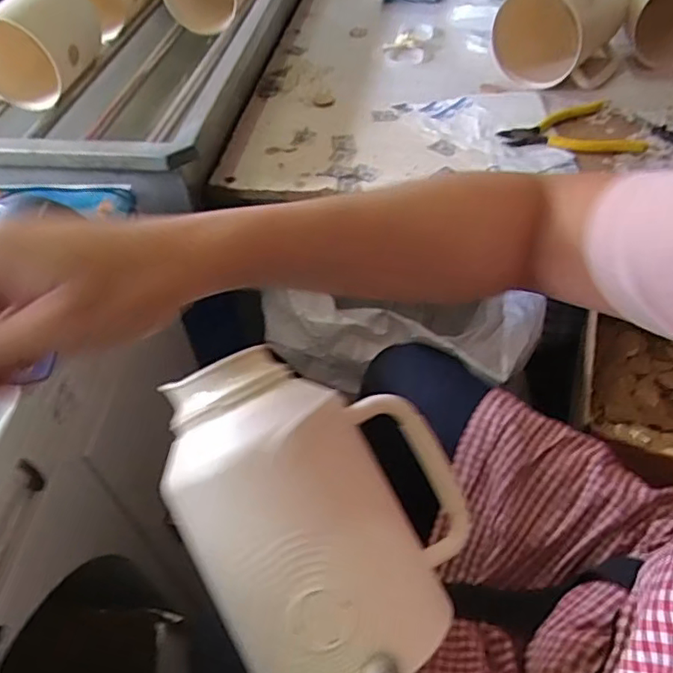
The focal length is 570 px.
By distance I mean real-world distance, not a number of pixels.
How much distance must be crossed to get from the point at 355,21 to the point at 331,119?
361 millimetres

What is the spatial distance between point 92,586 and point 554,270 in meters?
0.59

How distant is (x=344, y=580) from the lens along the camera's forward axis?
0.34 metres

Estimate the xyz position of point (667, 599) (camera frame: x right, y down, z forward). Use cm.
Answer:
(15.6, 12.4, 27.1)

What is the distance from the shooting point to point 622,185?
31.9cm

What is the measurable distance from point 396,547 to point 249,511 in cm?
11.4

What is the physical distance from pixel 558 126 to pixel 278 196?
39.2cm

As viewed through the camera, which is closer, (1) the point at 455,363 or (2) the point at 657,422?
(1) the point at 455,363

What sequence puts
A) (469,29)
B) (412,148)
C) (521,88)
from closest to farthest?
(412,148), (521,88), (469,29)

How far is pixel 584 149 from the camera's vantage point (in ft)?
2.41

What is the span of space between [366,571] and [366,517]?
1.30 inches

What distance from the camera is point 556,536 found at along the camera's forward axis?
1.734 feet

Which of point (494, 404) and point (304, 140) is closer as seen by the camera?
point (494, 404)

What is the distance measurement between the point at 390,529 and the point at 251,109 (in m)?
0.68

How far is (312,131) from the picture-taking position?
0.80 meters

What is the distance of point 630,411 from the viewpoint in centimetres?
81.2

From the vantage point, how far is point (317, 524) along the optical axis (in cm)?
33.9

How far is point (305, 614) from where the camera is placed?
1.086 feet

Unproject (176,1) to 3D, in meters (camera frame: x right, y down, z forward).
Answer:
(-0.296, -0.621, 1.068)

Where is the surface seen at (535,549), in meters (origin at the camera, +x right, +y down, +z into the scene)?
(0.184, 0.197, 0.531)

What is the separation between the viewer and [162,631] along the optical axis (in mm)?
596

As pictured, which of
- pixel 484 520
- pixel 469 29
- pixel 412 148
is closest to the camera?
pixel 484 520

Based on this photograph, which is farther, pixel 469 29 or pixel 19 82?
pixel 469 29
